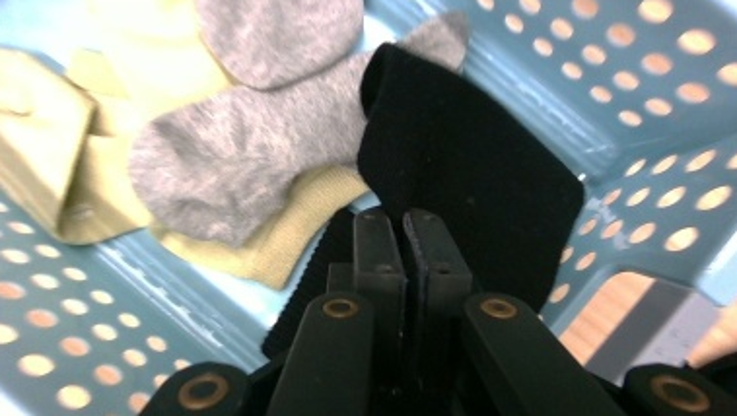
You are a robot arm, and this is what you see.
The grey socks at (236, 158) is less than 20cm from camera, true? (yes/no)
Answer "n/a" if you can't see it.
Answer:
yes
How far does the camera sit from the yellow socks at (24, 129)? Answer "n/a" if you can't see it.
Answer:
about 18.0cm
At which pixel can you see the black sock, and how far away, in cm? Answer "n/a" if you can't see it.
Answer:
(469, 166), 17.0cm
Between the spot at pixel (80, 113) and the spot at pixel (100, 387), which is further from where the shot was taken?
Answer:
the spot at pixel (80, 113)
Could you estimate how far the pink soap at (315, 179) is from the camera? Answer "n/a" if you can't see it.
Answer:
n/a
